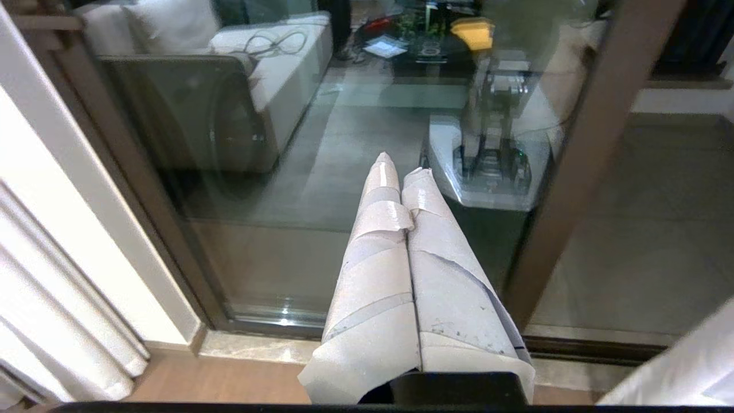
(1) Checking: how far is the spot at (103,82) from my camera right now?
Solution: 24.8 inches
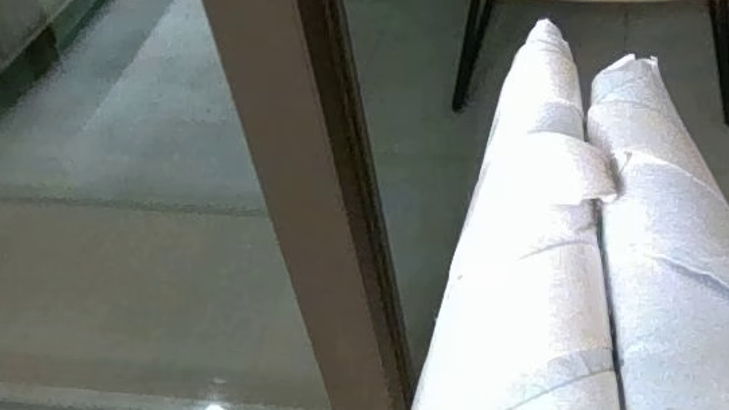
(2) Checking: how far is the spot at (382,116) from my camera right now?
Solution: 78.0 inches
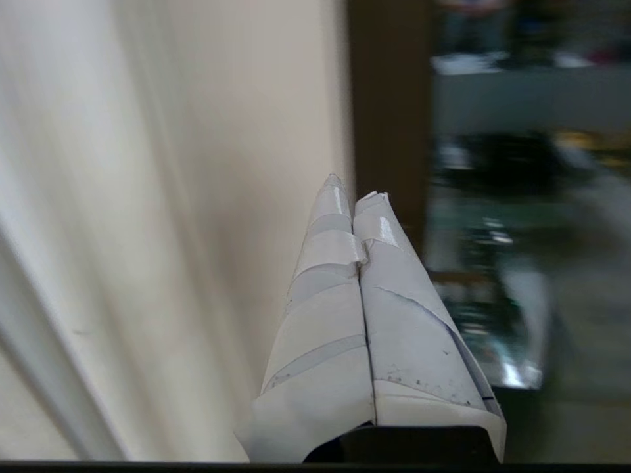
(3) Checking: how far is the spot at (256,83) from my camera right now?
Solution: 15.7 inches
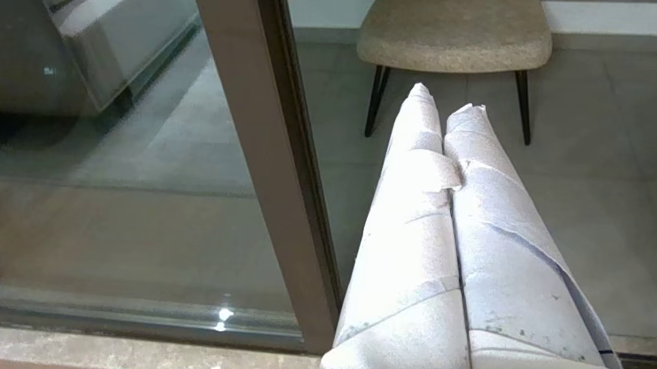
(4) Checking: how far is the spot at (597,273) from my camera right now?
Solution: 55.2 inches
